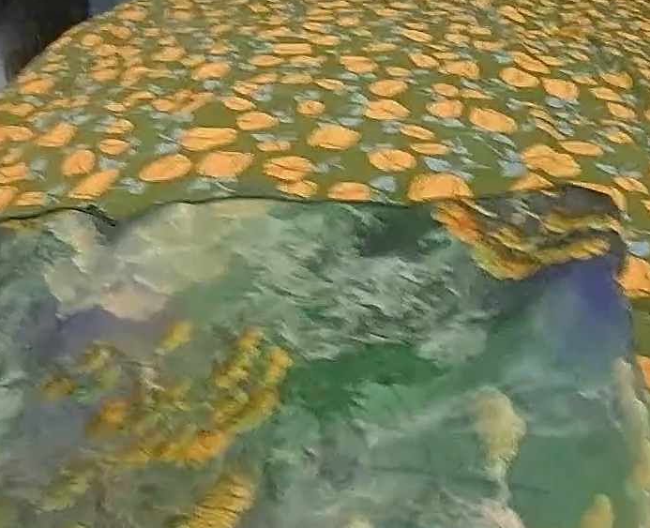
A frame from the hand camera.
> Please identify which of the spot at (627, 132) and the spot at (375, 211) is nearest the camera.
the spot at (375, 211)
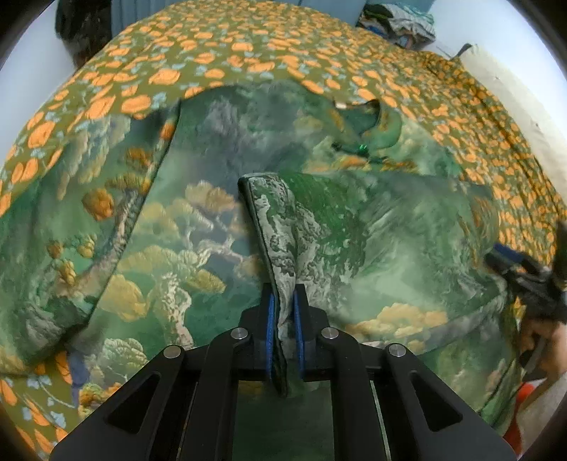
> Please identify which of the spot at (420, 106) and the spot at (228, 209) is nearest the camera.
the spot at (228, 209)
